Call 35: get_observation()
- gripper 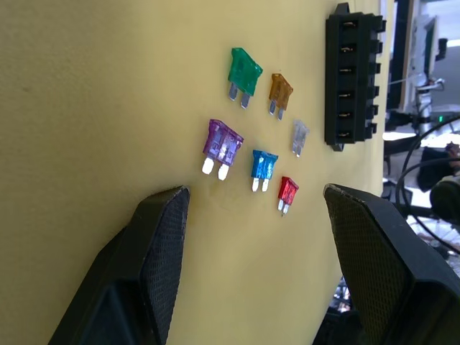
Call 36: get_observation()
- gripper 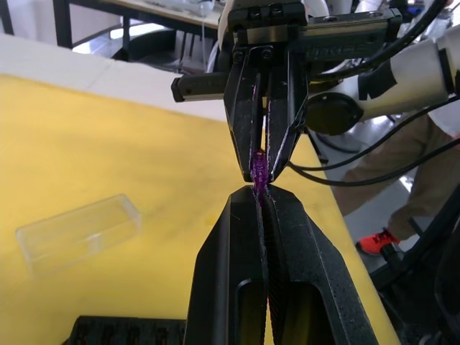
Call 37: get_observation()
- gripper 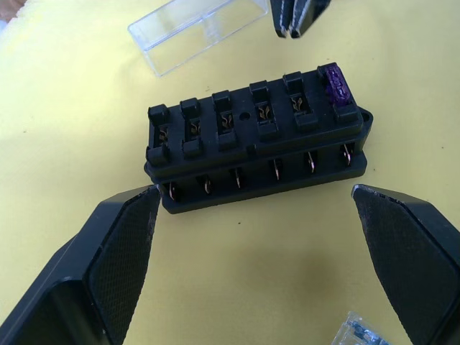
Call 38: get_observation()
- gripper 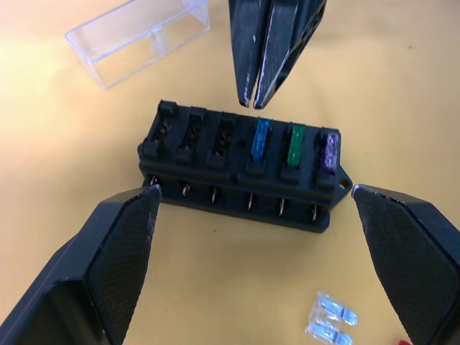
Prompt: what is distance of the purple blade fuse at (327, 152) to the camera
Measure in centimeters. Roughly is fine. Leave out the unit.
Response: 13

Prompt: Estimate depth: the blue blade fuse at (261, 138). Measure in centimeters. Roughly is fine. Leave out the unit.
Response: 13

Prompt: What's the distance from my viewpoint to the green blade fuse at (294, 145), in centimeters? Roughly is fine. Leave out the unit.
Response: 13

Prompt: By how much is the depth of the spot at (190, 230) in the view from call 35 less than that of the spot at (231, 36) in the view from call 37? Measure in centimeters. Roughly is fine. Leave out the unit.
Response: 10

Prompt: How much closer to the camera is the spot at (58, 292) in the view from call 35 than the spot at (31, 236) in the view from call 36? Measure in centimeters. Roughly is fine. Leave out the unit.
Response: 16

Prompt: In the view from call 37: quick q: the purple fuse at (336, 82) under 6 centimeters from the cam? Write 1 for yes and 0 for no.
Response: 0

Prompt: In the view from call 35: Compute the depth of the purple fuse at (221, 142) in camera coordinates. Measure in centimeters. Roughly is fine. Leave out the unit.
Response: 11

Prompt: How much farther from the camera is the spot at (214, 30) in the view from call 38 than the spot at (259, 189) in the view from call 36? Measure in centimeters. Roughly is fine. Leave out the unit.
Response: 11

